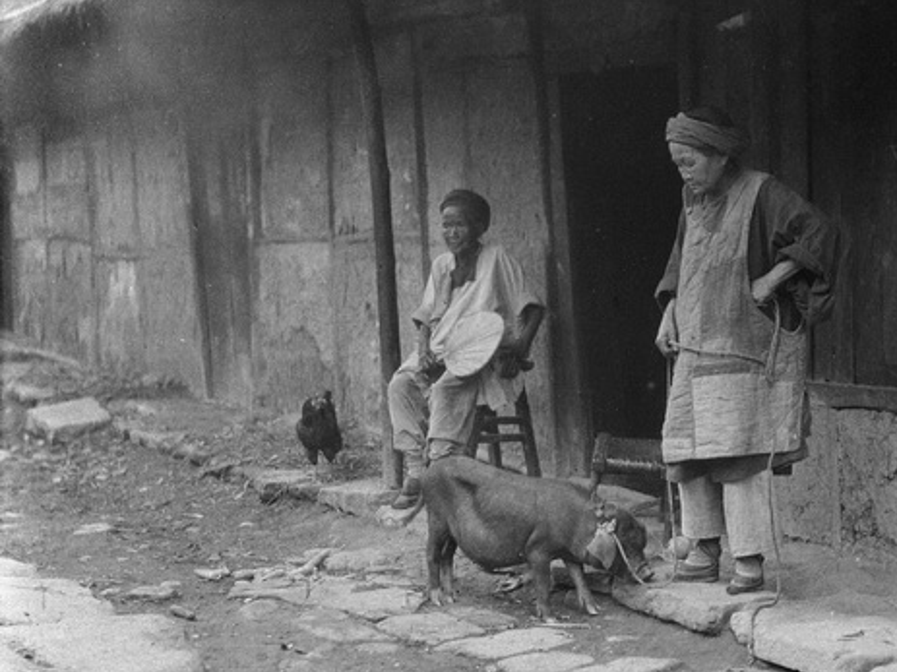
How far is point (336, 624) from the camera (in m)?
5.934
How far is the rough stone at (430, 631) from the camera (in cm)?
582.8
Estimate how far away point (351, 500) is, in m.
8.109
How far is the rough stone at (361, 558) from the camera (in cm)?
706.2
